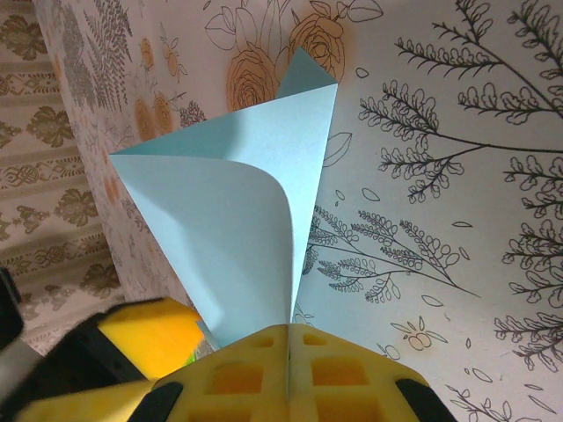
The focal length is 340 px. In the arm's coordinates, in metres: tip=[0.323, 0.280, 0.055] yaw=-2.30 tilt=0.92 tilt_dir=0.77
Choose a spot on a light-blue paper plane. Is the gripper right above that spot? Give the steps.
Light-blue paper plane: at (223, 188)
Going straight down, the gripper lands at: (383, 286)
Gap right in the image ~ -0.035 m
Gap up in the image ~ 0.035 m
Image right, in the arm's axes = (cos(yaw), sin(yaw)) = (cos(-2.30), sin(-2.30)) = (-0.666, -0.746)
Image up, in the arm's axes = (-sin(yaw), cos(yaw)) = (0.746, -0.666)
Move = gap right * image right + gap up * image up = -0.035 * (-0.666, -0.746) + 0.035 * (0.746, -0.666) = (0.049, 0.003) m
Target = tip + move = (0.323, 0.280) + (0.049, 0.003) = (0.372, 0.283) m
Distance to move = sqrt(0.049**2 + 0.003**2) = 0.049 m
Lined up (within 0.02 m)? 0.049 >= 0.02, so no
